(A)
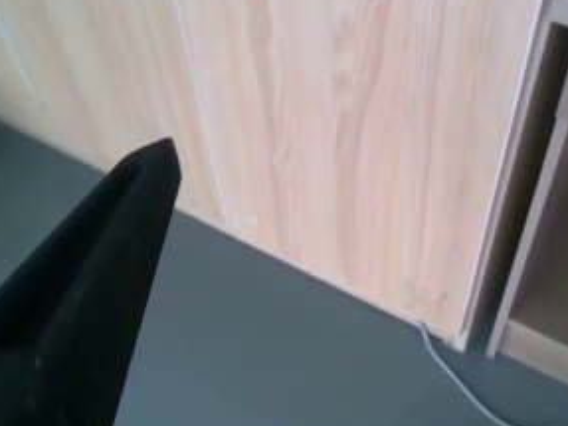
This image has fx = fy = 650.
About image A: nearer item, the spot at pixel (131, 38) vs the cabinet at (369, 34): cabinet at (369, 34)
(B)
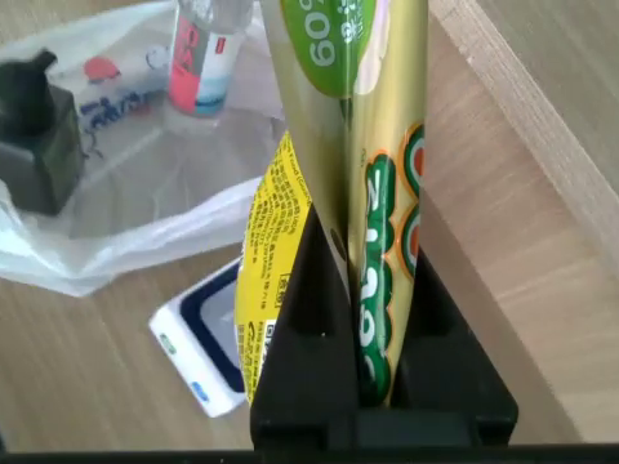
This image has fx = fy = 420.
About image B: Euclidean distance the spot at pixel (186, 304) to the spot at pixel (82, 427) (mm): 122
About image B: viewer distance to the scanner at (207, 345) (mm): 322
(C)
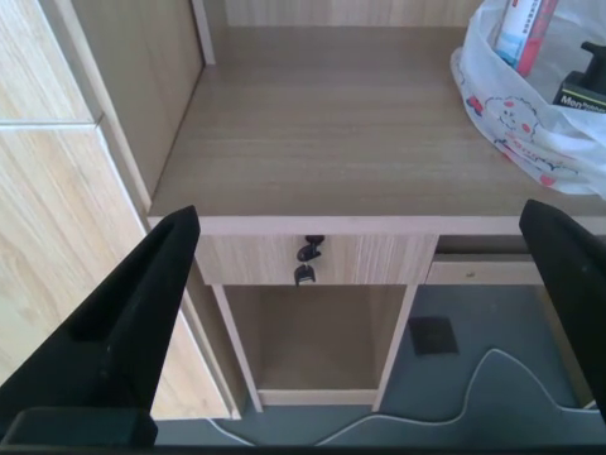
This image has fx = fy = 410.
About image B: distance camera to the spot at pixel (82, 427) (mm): 323
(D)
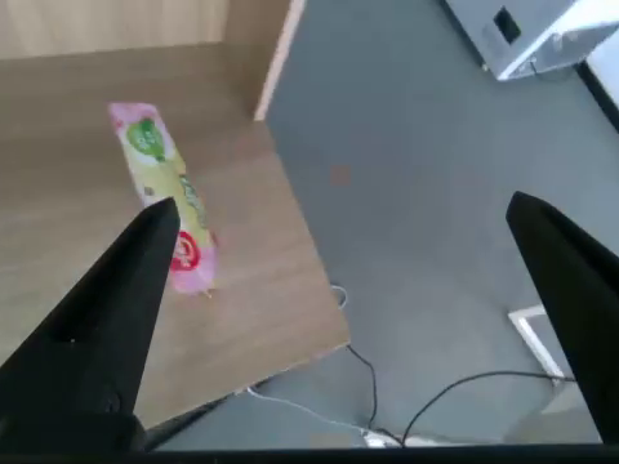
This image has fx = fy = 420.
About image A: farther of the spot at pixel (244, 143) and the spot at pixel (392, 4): spot at pixel (244, 143)
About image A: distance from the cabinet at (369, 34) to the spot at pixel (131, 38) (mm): 393
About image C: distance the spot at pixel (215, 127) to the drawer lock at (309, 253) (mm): 212
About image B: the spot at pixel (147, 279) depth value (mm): 377
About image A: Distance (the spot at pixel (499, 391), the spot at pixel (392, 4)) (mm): 683
